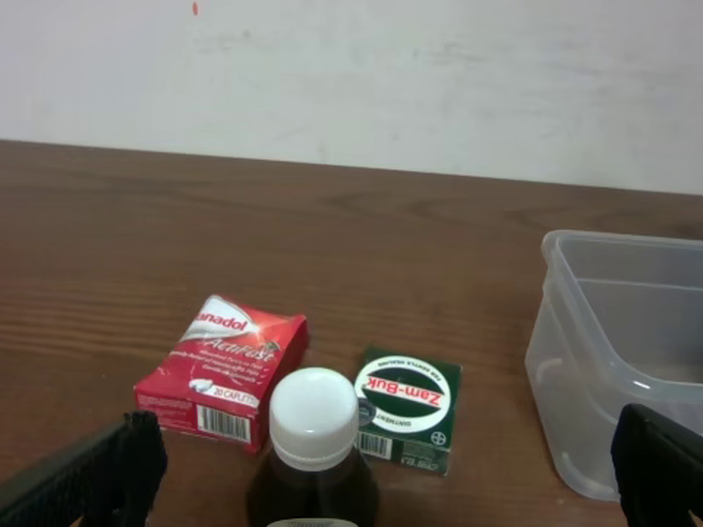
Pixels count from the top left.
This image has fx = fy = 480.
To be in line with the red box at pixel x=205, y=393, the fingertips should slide 91 millimeters to the left.
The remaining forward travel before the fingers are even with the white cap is 51 millimeters.
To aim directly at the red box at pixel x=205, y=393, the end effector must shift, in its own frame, down.
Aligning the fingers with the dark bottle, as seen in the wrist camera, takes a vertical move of 70 millimeters down.
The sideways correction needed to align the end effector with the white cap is 21 millimeters to the left.
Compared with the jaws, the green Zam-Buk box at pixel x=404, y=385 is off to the right.
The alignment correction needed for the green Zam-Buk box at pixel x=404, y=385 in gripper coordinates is 17 millimeters to the right and 115 millimeters down.
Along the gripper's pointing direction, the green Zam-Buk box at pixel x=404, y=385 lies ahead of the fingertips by 149 millimeters.
